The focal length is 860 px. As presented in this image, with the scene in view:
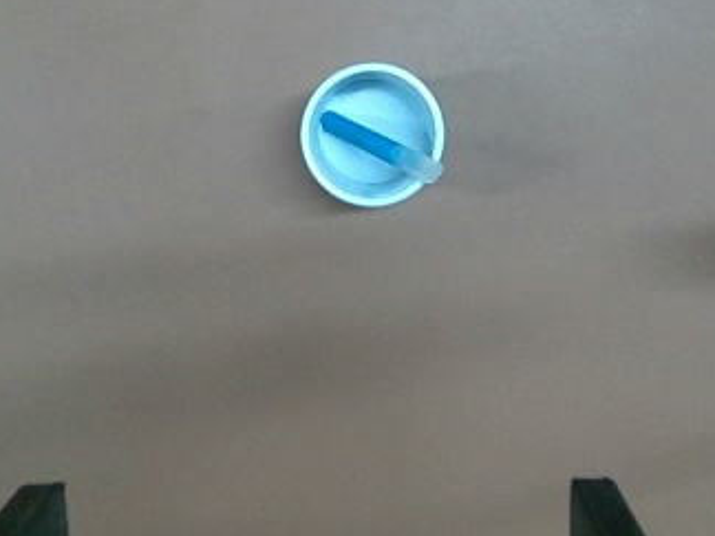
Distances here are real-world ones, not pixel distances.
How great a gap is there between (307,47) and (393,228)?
147 mm

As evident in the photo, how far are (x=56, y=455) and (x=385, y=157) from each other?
34.9 centimetres

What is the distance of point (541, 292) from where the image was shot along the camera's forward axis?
641 mm

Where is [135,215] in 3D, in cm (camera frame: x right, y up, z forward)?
(-16.6, 4.1, 64.3)

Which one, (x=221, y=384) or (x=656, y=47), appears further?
(x=221, y=384)

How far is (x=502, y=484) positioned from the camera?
2.201ft

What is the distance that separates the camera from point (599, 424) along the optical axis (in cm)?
65.9

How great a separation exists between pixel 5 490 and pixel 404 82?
17.70 inches

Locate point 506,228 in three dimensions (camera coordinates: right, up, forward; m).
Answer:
(0.111, 0.030, 0.633)

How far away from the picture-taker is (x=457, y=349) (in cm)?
65.2

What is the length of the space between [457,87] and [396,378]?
224mm

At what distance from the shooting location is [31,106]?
631 millimetres

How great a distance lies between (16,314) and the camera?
2.173ft

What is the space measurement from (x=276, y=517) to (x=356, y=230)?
0.767 ft

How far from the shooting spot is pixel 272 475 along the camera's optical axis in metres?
0.677

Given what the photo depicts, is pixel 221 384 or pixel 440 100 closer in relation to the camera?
pixel 440 100

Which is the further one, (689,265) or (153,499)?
(153,499)

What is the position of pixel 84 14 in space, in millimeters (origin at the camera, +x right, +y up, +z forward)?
(-200, 187, 616)

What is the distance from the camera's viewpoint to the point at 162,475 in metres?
0.681

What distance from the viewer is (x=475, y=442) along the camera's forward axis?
665 millimetres

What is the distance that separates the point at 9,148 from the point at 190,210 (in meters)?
0.144
